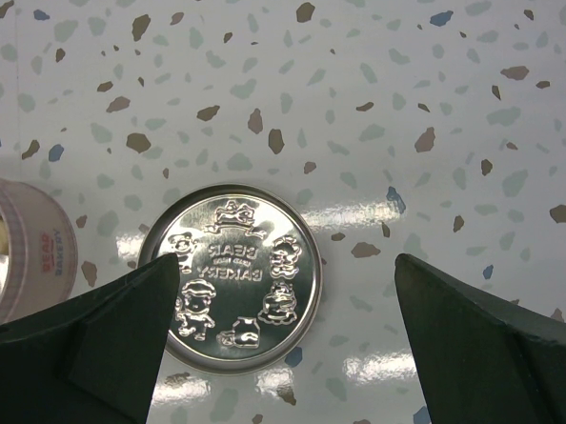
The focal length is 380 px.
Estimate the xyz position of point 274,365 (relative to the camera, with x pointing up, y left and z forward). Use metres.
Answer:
(-0.113, 0.006, 0.274)

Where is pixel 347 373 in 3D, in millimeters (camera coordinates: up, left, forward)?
(-117, -47, 269)

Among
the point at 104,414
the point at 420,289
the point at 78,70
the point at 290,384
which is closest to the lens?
the point at 104,414

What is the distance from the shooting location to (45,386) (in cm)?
6.8

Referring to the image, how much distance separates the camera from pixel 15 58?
12.86 inches

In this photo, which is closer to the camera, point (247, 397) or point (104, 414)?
point (104, 414)

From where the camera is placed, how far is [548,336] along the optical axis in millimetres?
66

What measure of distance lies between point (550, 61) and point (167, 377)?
0.382m

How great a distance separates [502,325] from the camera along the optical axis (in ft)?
0.250

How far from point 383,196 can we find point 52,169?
0.880 ft

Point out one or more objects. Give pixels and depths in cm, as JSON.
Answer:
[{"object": "embossed tin lid", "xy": [230, 274], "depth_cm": 28.3}]

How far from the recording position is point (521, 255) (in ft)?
0.885

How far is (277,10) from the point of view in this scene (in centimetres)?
31.2

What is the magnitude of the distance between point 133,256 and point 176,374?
0.096 metres

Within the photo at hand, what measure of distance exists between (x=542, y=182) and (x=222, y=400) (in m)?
0.289

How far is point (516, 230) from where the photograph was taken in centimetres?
27.3

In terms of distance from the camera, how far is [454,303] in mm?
95

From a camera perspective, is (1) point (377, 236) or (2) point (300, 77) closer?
(1) point (377, 236)
